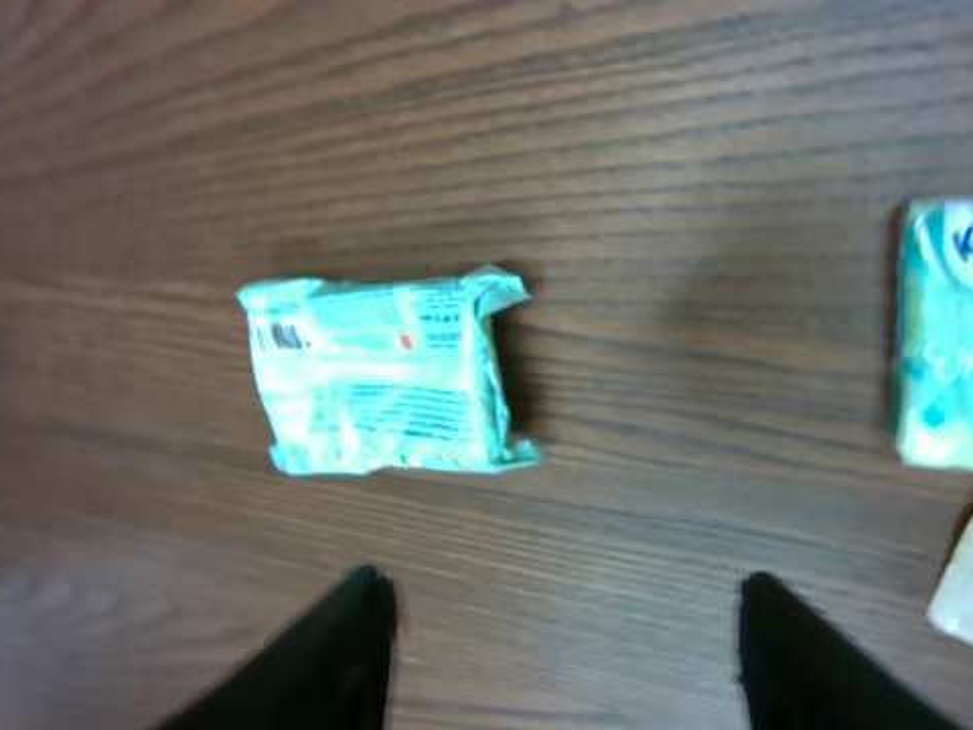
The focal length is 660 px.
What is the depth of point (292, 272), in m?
0.263
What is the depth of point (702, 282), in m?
0.219
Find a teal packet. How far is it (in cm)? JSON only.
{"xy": [373, 357], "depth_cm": 22.6}
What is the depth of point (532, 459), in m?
0.235
